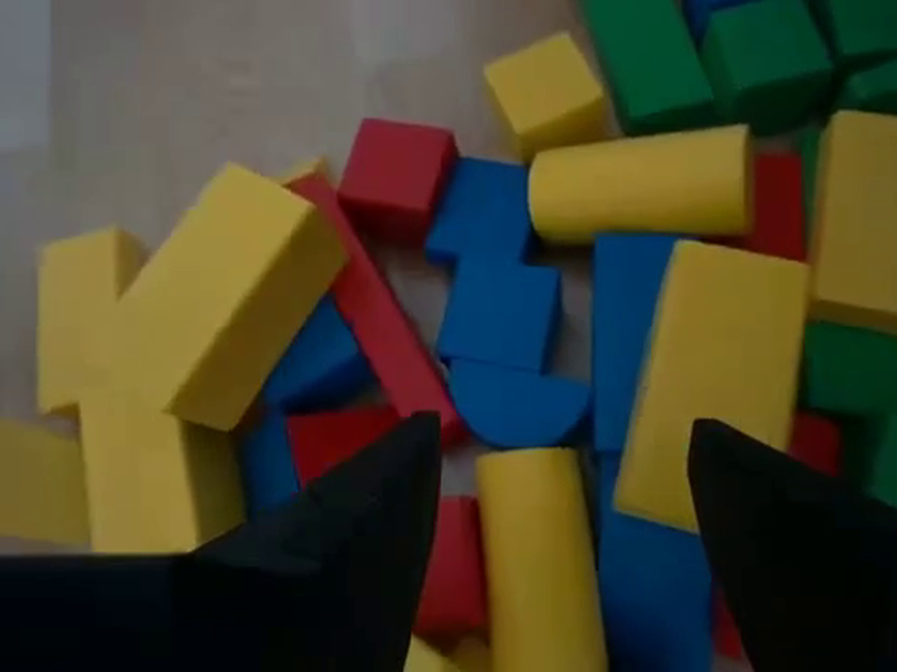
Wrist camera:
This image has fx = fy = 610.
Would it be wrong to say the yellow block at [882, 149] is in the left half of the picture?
Yes
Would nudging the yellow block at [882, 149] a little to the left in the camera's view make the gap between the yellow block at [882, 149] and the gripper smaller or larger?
Smaller
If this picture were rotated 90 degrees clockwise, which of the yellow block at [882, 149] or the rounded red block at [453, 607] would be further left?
The rounded red block
